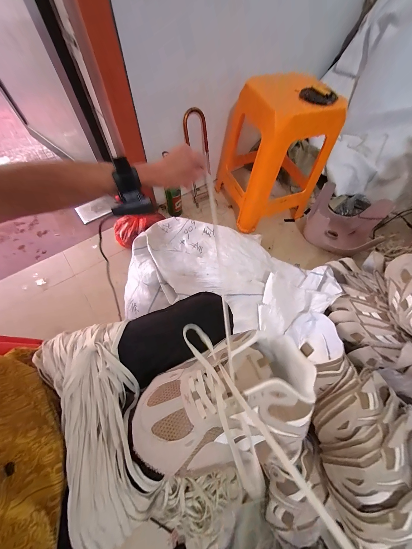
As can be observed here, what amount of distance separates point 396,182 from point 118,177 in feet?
4.28

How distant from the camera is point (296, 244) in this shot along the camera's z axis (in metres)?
0.96

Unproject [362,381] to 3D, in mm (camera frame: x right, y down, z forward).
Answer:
(382, 263, 478)

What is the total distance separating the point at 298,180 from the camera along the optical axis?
3.456ft

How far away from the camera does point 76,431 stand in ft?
0.89

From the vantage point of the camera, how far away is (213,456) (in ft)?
0.83

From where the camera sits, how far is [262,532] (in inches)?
18.83

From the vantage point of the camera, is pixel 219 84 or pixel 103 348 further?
pixel 219 84

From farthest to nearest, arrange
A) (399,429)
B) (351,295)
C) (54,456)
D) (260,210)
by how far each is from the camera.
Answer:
(260,210)
(351,295)
(399,429)
(54,456)

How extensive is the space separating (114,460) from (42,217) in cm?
98.5

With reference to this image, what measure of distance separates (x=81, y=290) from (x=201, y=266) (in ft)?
1.65

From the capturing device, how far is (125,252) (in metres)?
0.83

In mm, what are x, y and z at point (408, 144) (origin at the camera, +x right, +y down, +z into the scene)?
(965, -621, 931)

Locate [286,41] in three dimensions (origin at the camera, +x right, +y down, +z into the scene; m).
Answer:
(0.353, -1.020, 0.855)

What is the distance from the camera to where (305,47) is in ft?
3.10

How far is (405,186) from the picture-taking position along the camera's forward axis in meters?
0.97

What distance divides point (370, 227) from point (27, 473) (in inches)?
49.41

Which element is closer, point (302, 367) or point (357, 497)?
point (302, 367)

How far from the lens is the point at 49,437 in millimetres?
252

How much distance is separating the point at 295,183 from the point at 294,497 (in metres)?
1.22

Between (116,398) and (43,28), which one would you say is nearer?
(116,398)

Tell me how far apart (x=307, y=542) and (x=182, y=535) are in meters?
0.30

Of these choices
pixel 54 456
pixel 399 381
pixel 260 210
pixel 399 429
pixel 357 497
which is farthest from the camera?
pixel 260 210
